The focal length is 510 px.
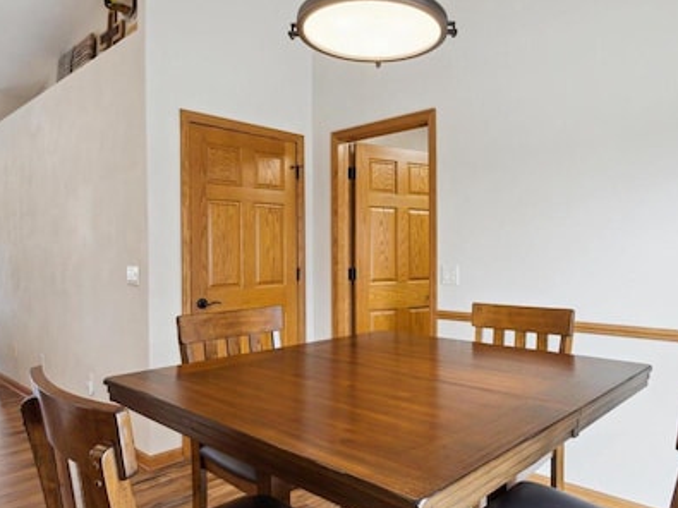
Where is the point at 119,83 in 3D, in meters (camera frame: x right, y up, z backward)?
(-1.27, 1.01, -3.18)

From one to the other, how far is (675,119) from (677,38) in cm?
35

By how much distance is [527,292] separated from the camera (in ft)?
8.45

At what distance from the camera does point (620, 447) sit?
2255 millimetres

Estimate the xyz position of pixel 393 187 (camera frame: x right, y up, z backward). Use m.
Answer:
(0.43, 0.50, -3.82)

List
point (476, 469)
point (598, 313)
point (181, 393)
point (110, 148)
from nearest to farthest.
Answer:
1. point (476, 469)
2. point (181, 393)
3. point (598, 313)
4. point (110, 148)

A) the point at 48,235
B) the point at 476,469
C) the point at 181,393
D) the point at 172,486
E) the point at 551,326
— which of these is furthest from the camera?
the point at 48,235

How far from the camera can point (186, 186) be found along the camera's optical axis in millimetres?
3053

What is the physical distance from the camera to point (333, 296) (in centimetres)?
364

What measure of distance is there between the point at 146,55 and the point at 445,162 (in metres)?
1.74

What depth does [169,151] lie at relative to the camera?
2.99 metres

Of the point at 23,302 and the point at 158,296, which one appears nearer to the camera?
the point at 158,296

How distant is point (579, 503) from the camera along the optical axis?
4.19 feet

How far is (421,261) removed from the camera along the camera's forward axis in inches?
156

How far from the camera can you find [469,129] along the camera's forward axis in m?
2.82

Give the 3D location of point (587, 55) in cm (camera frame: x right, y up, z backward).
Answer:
(122, 97, -234)

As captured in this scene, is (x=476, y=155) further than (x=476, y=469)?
Yes

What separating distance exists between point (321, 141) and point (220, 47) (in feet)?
2.92

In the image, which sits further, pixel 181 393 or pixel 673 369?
pixel 673 369

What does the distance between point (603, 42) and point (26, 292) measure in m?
4.68

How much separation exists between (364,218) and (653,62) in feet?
6.71

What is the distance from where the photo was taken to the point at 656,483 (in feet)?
7.03

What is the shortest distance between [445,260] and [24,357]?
12.5 feet
